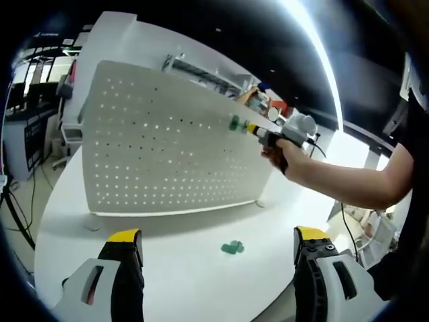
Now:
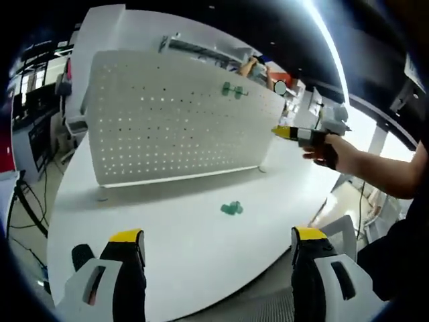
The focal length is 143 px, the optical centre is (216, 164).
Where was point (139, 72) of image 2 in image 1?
[145, 92]
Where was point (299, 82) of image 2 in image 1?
[295, 110]
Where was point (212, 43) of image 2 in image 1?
[214, 68]
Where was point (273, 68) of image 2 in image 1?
[272, 97]
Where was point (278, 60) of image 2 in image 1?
[275, 88]
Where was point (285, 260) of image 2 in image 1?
[286, 295]
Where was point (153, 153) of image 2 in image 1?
[151, 185]
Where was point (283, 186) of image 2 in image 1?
[281, 221]
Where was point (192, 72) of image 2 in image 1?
[202, 100]
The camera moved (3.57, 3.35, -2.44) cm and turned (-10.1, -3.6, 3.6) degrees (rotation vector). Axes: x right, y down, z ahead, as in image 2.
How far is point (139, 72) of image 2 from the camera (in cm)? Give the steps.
Match in image 1: (145, 92)
Lens distortion: too large to triangulate
Depth by eye ≈ 23.6 cm
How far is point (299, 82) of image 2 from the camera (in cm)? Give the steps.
Match in image 1: (295, 110)
Lens distortion: too large to triangulate
Depth by eye ≈ 374.6 cm
